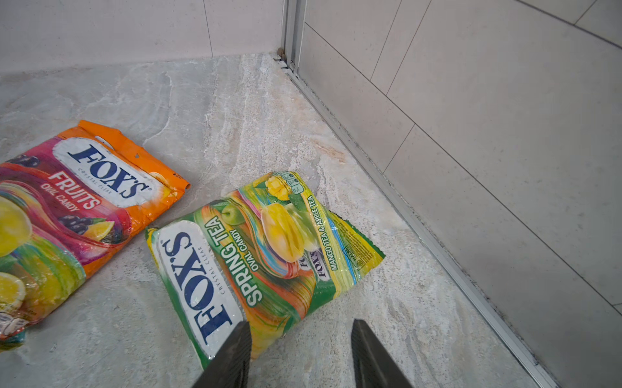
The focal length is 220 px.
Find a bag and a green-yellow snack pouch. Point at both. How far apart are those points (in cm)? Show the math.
Bag: pixel (85, 189), depth ≈ 19.4 cm
Green-yellow snack pouch: pixel (256, 259), depth ≈ 16.9 cm
Gap in the image plane ≈ 16.5 cm
Depth gap = 19.4 − 16.9 = 2.5 cm
Straight-line distance = √(gap in the image plane² + depth gap²) = √(16.5² + 2.5²) = 16.7 cm
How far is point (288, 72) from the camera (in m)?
0.422
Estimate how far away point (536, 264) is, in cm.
19.5
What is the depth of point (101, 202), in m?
0.189
